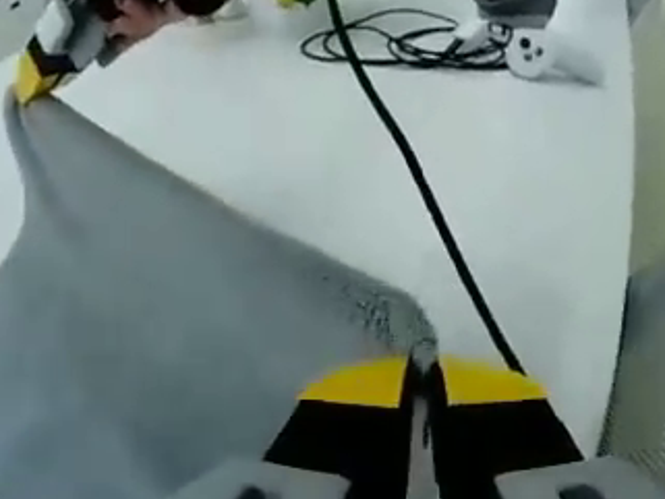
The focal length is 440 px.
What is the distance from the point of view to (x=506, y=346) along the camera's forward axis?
0.800 feet

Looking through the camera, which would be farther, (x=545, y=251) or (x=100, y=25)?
(x=545, y=251)

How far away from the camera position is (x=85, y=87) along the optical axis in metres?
0.56

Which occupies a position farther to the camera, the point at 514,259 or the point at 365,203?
the point at 365,203

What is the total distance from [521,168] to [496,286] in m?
0.14

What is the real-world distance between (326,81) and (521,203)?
292 millimetres

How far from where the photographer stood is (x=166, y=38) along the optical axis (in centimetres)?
68.6

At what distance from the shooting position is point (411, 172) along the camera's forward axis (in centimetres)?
36.8

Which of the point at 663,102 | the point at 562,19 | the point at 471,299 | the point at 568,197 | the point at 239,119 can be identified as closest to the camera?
the point at 471,299

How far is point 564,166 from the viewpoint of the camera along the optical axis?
0.36 m

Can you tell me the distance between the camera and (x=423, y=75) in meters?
0.51

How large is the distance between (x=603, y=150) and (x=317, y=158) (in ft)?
0.94

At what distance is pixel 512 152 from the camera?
14.93 inches

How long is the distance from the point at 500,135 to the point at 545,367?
256mm

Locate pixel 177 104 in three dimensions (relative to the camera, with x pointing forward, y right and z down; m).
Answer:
(0.492, -0.196, -0.162)

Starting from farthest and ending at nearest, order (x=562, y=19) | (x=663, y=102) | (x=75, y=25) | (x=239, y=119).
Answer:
(x=663, y=102), (x=562, y=19), (x=239, y=119), (x=75, y=25)

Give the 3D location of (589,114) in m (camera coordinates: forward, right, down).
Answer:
(0.420, 0.290, -0.147)

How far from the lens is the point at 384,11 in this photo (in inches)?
27.95

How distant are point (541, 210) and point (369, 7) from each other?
60.7 centimetres

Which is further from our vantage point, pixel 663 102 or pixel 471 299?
pixel 663 102

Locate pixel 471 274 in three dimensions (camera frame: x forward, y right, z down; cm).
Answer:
(28.8, 9.2, 1.8)

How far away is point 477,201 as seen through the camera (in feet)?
1.10

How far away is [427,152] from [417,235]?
0.11 metres
